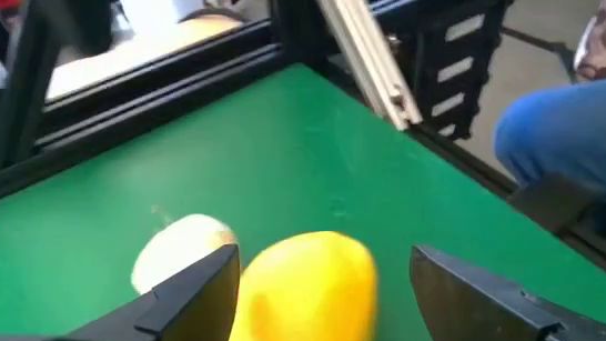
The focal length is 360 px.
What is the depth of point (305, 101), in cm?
23.4
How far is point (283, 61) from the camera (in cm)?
26.0
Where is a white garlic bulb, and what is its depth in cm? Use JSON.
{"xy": [173, 247], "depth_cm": 12.8}
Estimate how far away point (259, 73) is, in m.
0.256
